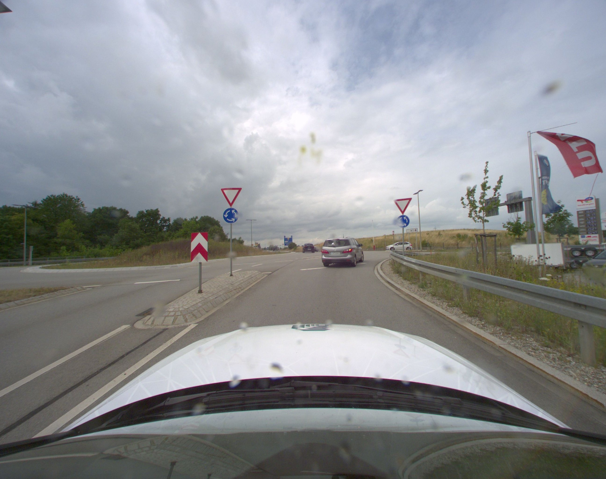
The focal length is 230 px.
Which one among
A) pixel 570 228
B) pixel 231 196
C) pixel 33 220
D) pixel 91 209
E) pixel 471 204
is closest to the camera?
pixel 231 196

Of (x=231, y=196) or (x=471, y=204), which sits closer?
(x=231, y=196)

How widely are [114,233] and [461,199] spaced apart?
73.0m

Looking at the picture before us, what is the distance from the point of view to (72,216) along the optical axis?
5221cm

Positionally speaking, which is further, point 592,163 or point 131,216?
point 131,216

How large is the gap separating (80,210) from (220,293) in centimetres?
7095

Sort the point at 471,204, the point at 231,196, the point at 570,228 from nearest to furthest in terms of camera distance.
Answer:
the point at 231,196
the point at 471,204
the point at 570,228

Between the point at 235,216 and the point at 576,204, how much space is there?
1438 inches

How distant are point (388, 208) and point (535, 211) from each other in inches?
317

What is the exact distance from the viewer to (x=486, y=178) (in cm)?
1038

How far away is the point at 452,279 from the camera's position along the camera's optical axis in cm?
495

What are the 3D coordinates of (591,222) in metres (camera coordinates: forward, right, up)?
(24.13, 30.26, 1.61)

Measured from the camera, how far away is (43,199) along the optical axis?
168ft

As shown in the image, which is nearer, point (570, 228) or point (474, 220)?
point (474, 220)

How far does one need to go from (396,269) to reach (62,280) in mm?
14743

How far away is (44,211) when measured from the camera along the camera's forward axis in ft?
169

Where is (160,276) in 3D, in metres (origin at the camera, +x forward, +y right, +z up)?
(10.68, -6.93, -1.76)

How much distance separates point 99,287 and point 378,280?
9.92m

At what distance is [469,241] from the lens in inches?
2030

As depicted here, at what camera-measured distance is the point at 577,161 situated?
11.4 m

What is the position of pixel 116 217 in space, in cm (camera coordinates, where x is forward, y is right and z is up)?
(5976, -5022, 543)

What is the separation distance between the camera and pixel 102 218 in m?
55.5

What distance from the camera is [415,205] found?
10.3m
